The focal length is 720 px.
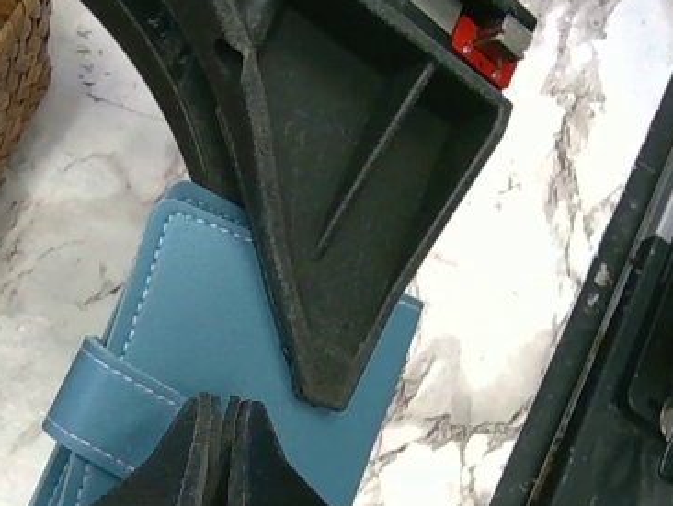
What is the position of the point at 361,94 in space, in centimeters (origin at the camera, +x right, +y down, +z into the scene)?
(0.5, -3.5, 16.6)

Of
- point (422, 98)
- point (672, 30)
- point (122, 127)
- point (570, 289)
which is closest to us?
point (422, 98)

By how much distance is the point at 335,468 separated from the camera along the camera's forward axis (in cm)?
17.3

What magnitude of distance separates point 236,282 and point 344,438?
0.048m

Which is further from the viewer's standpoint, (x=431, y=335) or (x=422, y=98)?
(x=431, y=335)

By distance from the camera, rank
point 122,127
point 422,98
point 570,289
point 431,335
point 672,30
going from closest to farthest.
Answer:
point 422,98 < point 122,127 < point 431,335 < point 570,289 < point 672,30

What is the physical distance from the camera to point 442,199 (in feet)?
0.561

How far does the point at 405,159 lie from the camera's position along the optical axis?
17.2 centimetres

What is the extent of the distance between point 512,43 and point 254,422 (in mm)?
99

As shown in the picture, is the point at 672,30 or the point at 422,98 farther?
the point at 672,30

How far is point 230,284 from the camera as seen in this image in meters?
0.158

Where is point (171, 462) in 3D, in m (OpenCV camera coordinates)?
(-0.024, 0.031, 0.103)

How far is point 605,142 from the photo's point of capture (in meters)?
0.438

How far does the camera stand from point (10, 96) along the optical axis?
25.9cm

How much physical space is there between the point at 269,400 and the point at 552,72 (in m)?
0.339

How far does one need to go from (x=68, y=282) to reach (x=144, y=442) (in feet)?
0.515

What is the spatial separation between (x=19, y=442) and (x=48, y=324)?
0.047 metres

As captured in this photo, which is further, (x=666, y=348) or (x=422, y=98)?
(x=666, y=348)

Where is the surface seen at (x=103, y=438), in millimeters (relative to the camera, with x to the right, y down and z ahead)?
(-48, 38, 141)

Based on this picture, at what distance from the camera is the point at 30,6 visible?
0.773ft

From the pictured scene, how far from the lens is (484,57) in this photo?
17.0 centimetres

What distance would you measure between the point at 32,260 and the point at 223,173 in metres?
0.148

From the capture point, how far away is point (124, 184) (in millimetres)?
309
